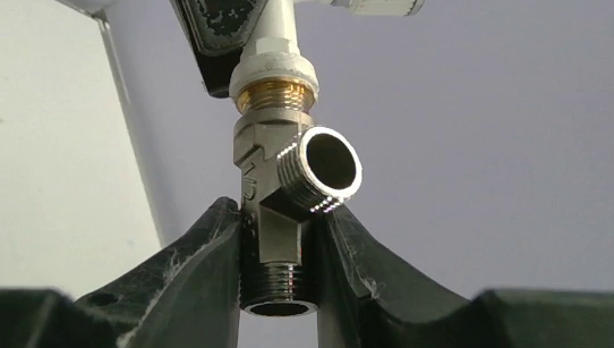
### Compared to the spot at pixel (193, 321), how much farther from the lens is the spot at pixel (143, 48) (centimetres)?
approximately 85.2 cm

### So how far away from us is the spot at pixel (458, 218) in this picture (centimetres)?
approximately 70.3 cm

### Give me the depth of the spot at pixel (355, 3). Give it in centimetres.
approximately 17.1 cm

### Would you say the spot at pixel (247, 202) lies more than 30 cm from where the camera is? (Y/N)
N

### Checking: how far is the spot at pixel (578, 276) from my camera right now (centimetres)?
approximately 64.7 cm

